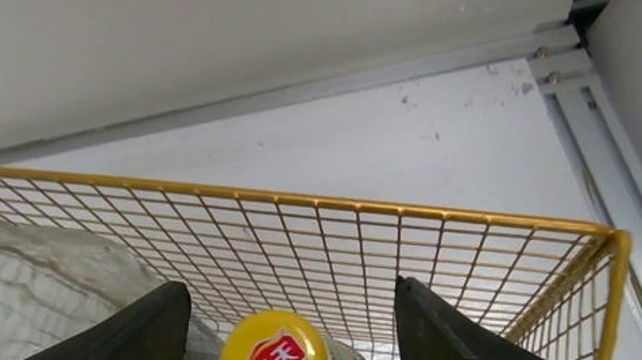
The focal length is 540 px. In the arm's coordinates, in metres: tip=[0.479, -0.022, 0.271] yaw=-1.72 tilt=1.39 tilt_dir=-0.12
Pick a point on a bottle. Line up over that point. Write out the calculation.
Bottle: pixel (15, 289)
Going straight down, the gripper lands at: (300, 310)
Error right in the image: about -0.077 m
Error up in the image: about 0.001 m
Image right, in the arm's axes = (cos(yaw), sin(yaw)) = (cos(-1.72), sin(-1.72)) = (-0.149, -0.989)
Image up, in the arm's axes = (-sin(yaw), cos(yaw)) = (0.989, -0.149)
Move = error right * image right + error up * image up = -0.077 * (-0.149, -0.989) + 0.001 * (0.989, -0.149) = (0.012, 0.076) m
New position = tip + move = (0.479, -0.022) + (0.012, 0.076) = (0.491, 0.054) m
Length of the move = sqrt(0.012^2 + 0.076^2) = 0.077 m
Lined up before moving (within 0.02 m)? 0.077 >= 0.02, so no
